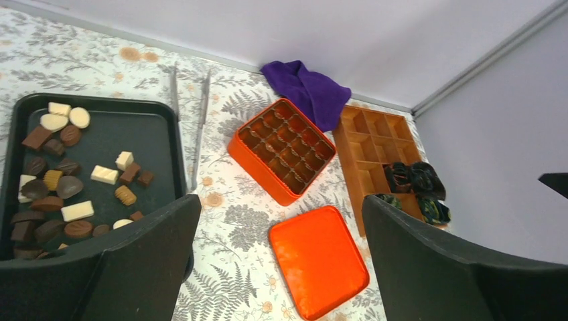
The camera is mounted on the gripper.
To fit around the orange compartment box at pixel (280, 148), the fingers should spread 18.4 cm.
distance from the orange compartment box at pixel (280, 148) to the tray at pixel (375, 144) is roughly 32.2 cm
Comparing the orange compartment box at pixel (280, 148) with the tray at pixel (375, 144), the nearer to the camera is the orange compartment box.
